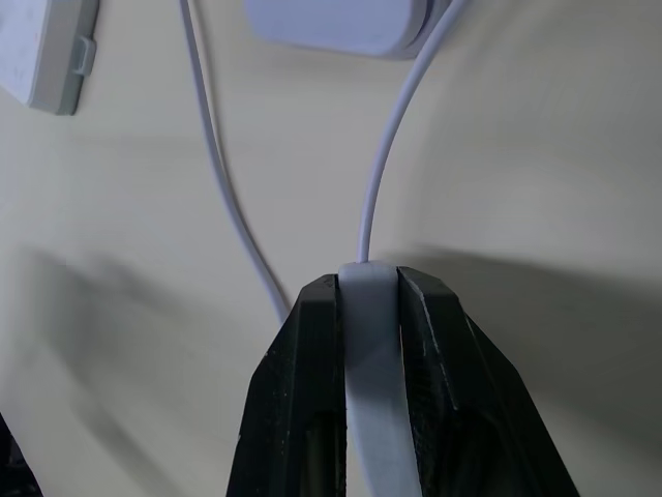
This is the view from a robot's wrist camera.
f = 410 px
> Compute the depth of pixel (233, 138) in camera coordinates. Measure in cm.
Roughly 16.7 cm from the viewpoint.
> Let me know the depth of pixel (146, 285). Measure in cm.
20.9 cm or so.
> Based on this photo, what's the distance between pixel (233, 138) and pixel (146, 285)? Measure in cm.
My estimate is 9.4 cm.
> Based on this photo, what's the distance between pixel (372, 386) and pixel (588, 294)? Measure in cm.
Somewhere around 5.1 cm.
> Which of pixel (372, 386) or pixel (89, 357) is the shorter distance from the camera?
I'd say pixel (372, 386).
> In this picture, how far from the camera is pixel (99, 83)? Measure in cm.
About 24.9 cm from the camera.
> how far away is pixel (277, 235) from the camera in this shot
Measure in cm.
Its depth is about 15.1 cm.
